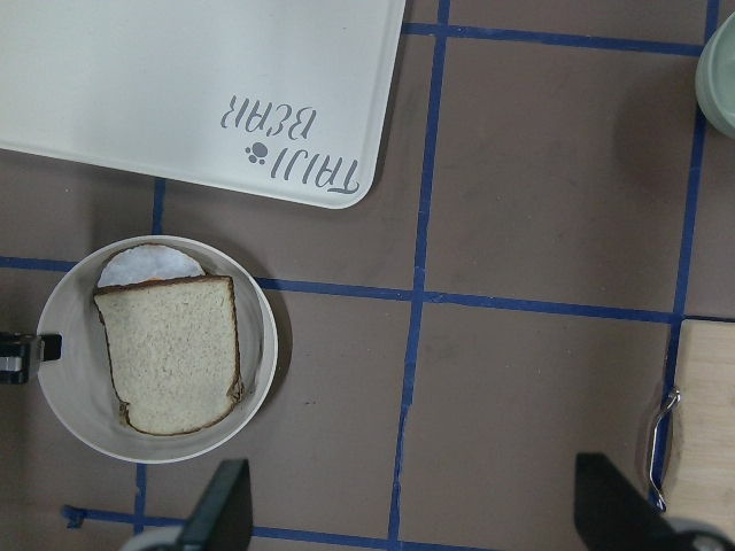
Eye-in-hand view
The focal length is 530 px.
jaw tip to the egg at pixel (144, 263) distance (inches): 16
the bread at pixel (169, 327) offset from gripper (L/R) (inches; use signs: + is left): 8
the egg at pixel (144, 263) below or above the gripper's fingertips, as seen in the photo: above
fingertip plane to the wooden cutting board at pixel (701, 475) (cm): 30
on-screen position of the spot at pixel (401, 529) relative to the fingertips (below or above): below
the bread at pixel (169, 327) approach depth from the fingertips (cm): 32
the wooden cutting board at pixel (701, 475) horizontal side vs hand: right
